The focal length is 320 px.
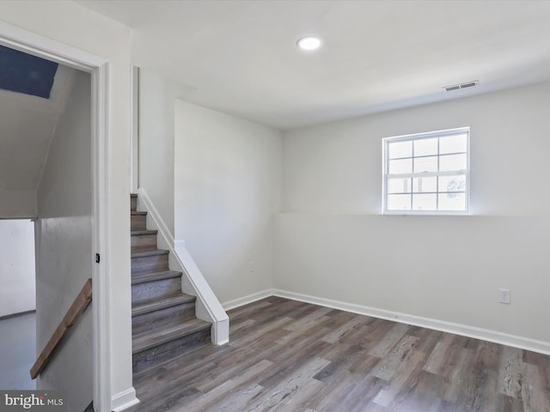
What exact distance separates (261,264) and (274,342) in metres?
1.60

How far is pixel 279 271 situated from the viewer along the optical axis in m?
4.66

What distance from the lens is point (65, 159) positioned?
280 centimetres

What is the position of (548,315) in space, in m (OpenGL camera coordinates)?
(2.42, -0.97, -2.84)

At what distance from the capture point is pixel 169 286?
314 centimetres

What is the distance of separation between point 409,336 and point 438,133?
217 centimetres

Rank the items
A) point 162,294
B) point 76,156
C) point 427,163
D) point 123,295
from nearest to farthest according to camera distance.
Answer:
point 123,295 → point 76,156 → point 162,294 → point 427,163

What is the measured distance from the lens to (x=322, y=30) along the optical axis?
82.0 inches

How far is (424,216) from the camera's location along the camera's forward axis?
3.48 m

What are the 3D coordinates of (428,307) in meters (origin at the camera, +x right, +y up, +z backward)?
(1.64, -1.09, -3.46)

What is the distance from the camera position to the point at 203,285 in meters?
3.18

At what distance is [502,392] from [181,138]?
355cm

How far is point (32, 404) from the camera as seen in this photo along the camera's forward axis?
2131 millimetres

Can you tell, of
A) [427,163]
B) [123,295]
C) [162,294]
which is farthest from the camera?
[427,163]

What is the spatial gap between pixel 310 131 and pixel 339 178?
32.5 inches

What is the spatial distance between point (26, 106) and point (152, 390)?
2.52m

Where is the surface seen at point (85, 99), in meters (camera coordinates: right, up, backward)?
(-1.43, 0.80, -2.42)

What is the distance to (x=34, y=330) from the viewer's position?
5.61m

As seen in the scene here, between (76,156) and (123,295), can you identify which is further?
(76,156)

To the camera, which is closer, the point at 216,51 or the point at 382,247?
the point at 216,51

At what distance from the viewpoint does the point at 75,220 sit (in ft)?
8.35

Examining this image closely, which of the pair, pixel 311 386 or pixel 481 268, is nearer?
pixel 311 386

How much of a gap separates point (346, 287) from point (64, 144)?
339 cm
